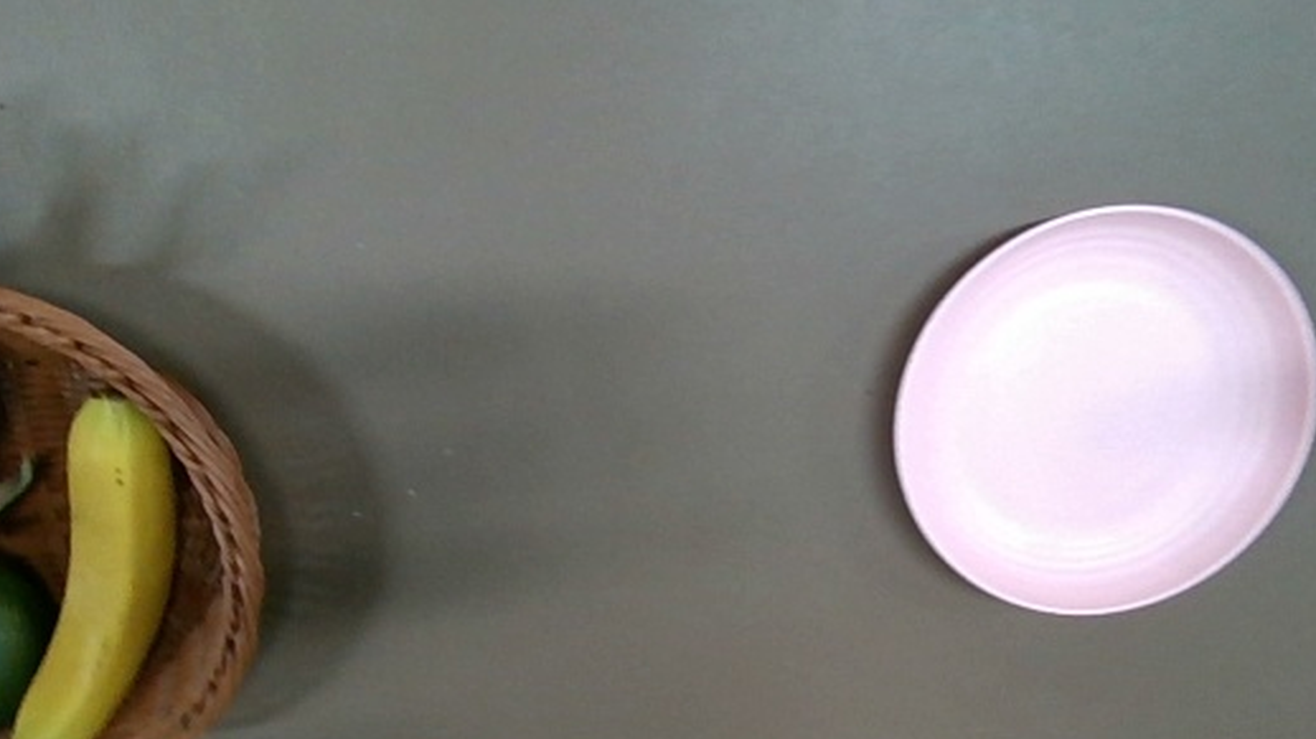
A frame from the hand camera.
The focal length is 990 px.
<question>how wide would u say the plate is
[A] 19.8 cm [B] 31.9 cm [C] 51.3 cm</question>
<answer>[A] 19.8 cm</answer>
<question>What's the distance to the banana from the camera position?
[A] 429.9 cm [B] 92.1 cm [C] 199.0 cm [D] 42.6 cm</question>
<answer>[D] 42.6 cm</answer>
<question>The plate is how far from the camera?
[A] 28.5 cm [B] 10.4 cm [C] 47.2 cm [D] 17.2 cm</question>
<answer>[C] 47.2 cm</answer>
